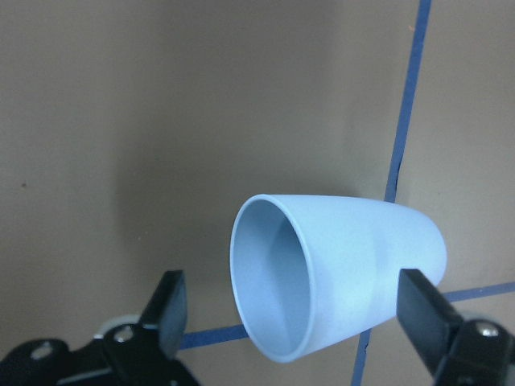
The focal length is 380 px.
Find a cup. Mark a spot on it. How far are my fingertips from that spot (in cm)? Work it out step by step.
Where the fingertips would meet: at (291, 283), depth ≈ 15.9 cm
Cup: at (317, 260), depth ≈ 15.5 cm
Forward = object depth - fingertip depth = 15.5 - 15.9 = -0.4 cm
Right of the fingertips ≈ 1.0 cm
Down from the fingertips ≈ -1.0 cm
Straight-line distance = √(forward² + right² + down²) = √((-0.4)² + 1.0² + (-1.0)²) = 1.5 cm
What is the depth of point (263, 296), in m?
0.211
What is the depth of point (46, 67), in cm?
16.5
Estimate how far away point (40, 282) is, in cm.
18.4
